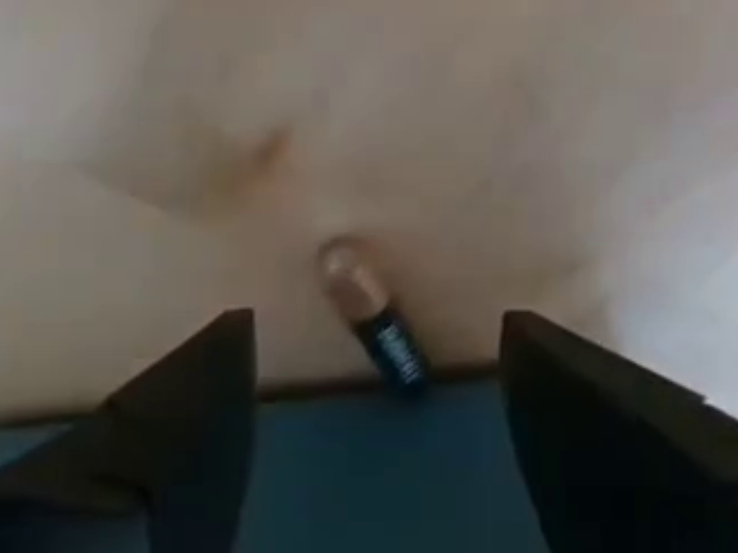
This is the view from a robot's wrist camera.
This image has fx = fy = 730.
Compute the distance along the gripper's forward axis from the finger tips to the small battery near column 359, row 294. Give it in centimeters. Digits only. 3.2
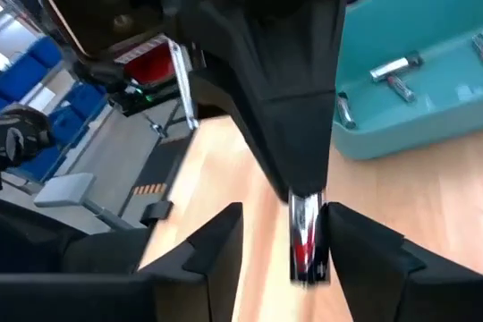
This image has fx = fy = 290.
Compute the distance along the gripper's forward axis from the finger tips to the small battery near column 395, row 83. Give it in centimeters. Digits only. 21.4
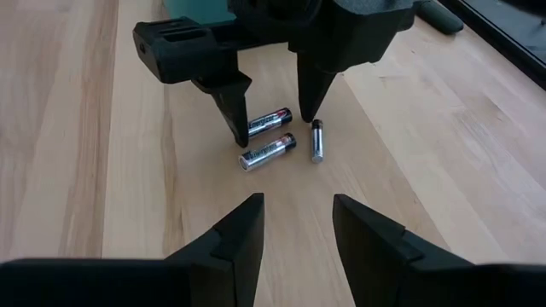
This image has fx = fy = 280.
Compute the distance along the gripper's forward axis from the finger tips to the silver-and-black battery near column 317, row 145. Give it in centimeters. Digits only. 13.1
